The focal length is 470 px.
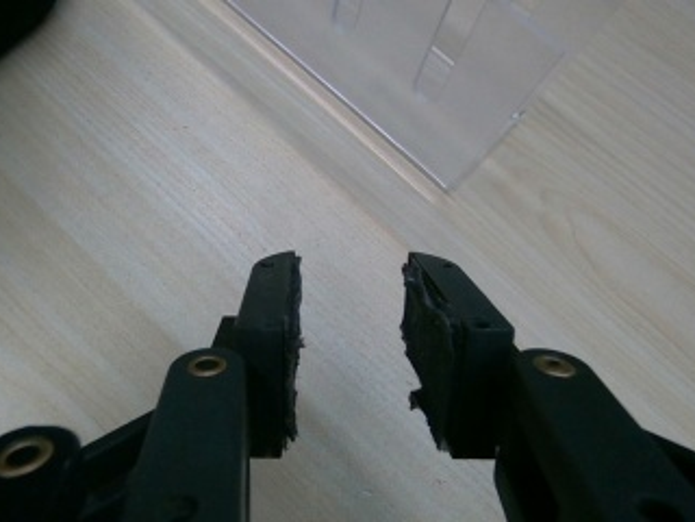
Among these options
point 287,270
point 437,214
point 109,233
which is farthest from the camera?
point 437,214

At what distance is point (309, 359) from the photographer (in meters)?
0.14

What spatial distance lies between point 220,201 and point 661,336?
0.576ft

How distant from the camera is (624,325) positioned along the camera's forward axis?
18.9 cm

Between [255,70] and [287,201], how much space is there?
62 mm

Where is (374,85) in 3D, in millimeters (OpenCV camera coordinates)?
(10, -66, 179)

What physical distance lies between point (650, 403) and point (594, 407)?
0.14m

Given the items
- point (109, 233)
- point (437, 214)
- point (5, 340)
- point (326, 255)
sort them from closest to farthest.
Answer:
1. point (5, 340)
2. point (109, 233)
3. point (326, 255)
4. point (437, 214)

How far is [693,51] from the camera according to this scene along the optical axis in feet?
1.00

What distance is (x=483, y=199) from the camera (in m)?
0.20

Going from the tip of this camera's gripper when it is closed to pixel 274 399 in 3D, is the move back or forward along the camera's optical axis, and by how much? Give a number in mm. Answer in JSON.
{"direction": "back", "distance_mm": 36}

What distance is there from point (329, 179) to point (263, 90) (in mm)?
47

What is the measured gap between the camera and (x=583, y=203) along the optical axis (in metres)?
0.21

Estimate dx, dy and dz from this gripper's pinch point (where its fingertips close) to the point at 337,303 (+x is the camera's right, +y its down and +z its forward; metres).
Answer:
(-0.003, 0.007, 0.043)

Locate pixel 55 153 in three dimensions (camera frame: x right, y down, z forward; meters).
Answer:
(-0.096, -0.035, 0.147)

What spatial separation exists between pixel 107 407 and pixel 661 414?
184 millimetres

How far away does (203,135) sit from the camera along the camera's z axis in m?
0.17

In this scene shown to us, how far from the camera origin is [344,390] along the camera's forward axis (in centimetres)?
14.3

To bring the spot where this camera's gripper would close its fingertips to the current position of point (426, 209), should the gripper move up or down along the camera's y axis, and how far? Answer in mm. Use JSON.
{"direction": "up", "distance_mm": 26}

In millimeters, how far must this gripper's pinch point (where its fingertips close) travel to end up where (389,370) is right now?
49

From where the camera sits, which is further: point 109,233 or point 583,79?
point 583,79

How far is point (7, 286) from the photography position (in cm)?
12.5

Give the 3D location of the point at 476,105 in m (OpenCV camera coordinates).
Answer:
(0.042, -0.050, 0.156)

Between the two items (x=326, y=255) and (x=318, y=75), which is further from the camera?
(x=318, y=75)

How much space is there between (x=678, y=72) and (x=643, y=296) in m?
0.17

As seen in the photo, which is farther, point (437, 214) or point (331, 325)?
point (437, 214)

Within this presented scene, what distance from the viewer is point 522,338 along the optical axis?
0.17 metres
